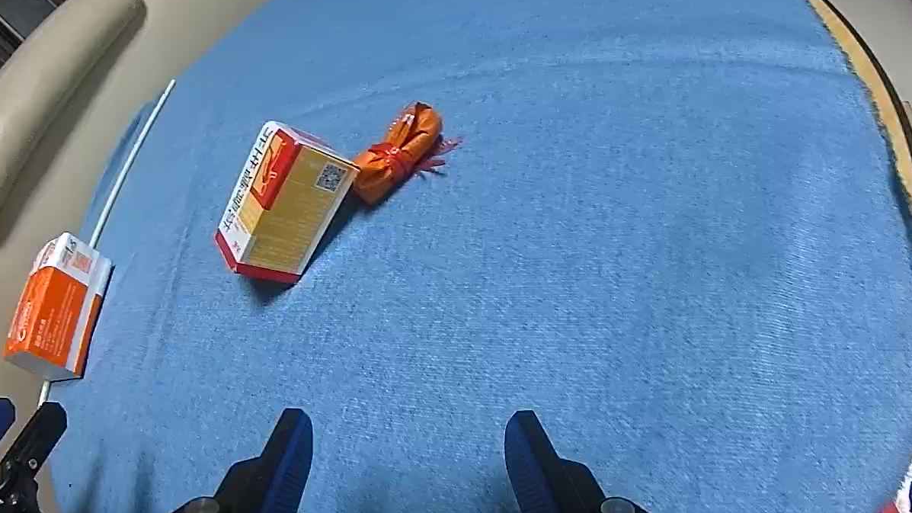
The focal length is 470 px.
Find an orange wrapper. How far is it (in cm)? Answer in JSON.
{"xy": [401, 152], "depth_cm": 26.7}
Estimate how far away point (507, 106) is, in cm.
27.8
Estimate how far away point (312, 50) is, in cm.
44.7
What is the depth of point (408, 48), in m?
0.362
